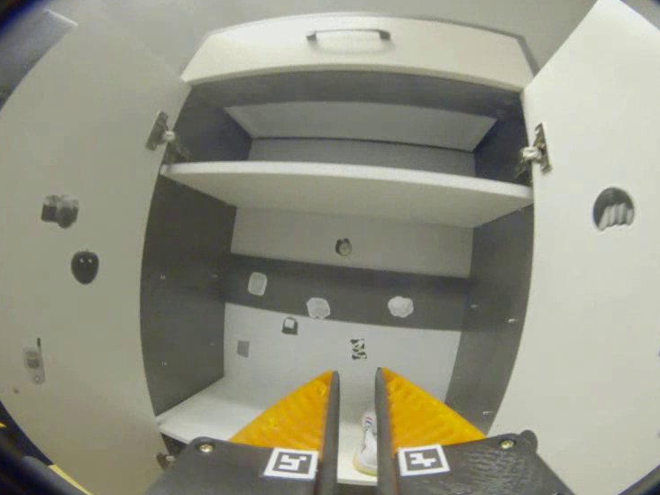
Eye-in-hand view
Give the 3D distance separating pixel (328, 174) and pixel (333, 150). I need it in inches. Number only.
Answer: 12.3
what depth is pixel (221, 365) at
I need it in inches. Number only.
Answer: 22.8
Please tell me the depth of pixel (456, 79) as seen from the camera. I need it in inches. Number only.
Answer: 11.2
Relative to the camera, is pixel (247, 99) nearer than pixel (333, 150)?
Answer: Yes
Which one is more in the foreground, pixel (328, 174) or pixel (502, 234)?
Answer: pixel (328, 174)
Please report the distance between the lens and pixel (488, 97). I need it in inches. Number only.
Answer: 11.9
